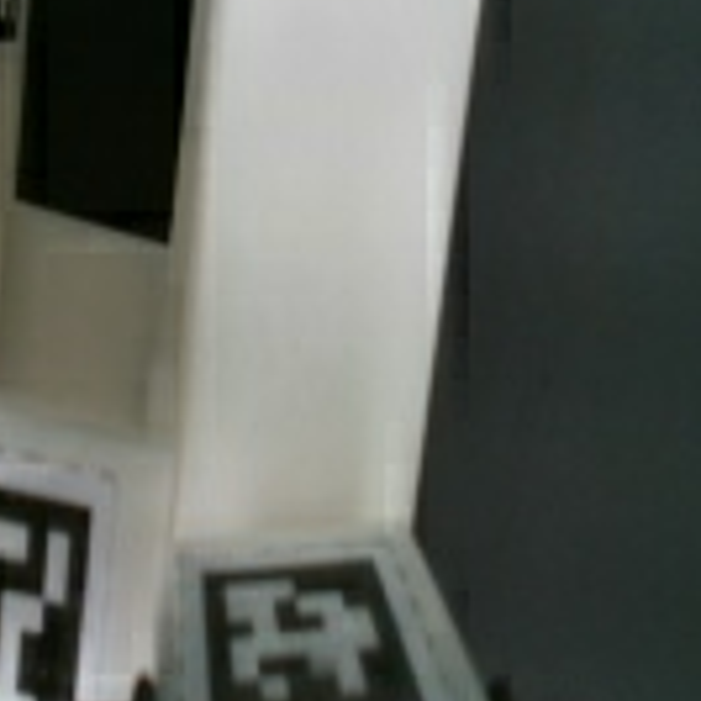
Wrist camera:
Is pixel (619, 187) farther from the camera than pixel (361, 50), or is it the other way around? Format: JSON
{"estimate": "pixel (619, 187)"}
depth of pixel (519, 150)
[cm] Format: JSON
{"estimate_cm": 21.3}
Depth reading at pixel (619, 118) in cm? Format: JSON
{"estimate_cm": 21.7}
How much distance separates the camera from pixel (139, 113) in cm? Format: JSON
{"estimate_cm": 19.1}
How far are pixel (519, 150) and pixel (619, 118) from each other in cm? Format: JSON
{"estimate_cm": 2.6}
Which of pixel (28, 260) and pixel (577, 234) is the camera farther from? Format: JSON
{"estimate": "pixel (577, 234)"}
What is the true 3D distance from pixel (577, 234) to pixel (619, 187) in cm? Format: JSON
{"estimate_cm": 1.3}
